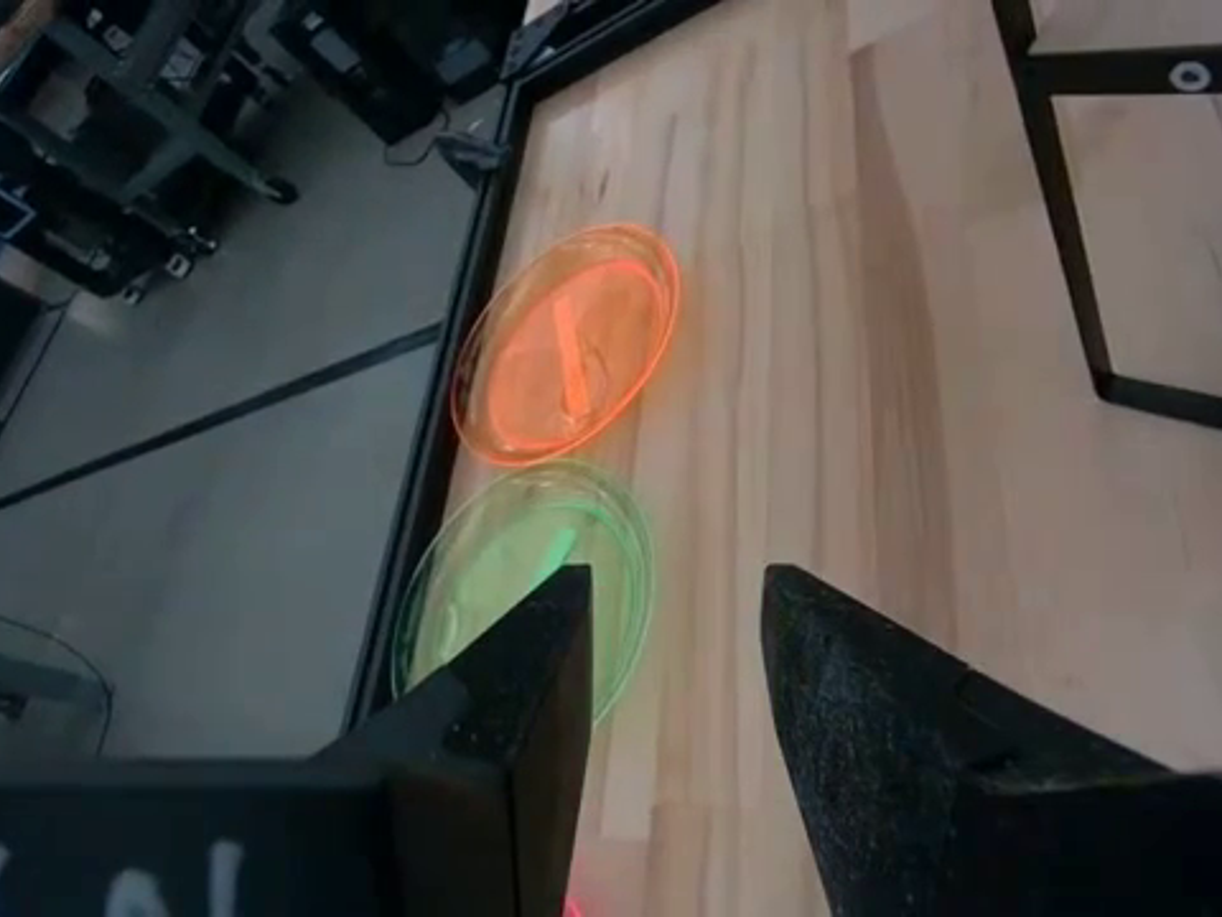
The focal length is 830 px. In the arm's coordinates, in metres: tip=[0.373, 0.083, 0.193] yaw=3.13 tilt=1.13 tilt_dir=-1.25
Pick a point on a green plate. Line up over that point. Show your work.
Green plate: at (551, 518)
Where the gripper would land: (1044, 883)
Offset right in the image: about -0.177 m
Offset up in the image: about 0.188 m
Image right, in the arm's axes = (cos(yaw), sin(yaw)) = (cos(3.13), sin(3.13)) = (-1.000, 0.012)
Image up, in the arm's axes = (-sin(yaw), cos(yaw)) = (-0.012, -1.000)
Move = offset right * image right + offset up * image up = -0.177 * (-1.000, 0.012) + 0.188 * (-0.012, -1.000) = (0.175, -0.190) m
New position = tip + move = (0.373, 0.083) + (0.175, -0.190) = (0.548, -0.107) m
Length of the move = sqrt(0.175^2 + (-0.190)^2) = 0.258 m
Already lined up (within 0.02 m)? 0.258 >= 0.02, so no
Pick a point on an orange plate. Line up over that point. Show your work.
Orange plate: at (574, 327)
Where the gripper would land: (1044, 883)
Offset right in the image: about -0.160 m
Offset up in the image: about 0.308 m
Image right, in the arm's axes = (cos(yaw), sin(yaw)) = (cos(3.13), sin(3.13)) = (-1.000, 0.012)
Image up, in the arm's axes = (-sin(yaw), cos(yaw)) = (-0.012, -1.000)
Move = offset right * image right + offset up * image up = -0.160 * (-1.000, 0.012) + 0.308 * (-0.012, -1.000) = (0.156, -0.310) m
New position = tip + move = (0.373, 0.083) + (0.156, -0.310) = (0.529, -0.227) m
Length of the move = sqrt(0.156^2 + (-0.310)^2) = 0.347 m
Already lined up (within 0.02 m)? 0.347 >= 0.02, so no
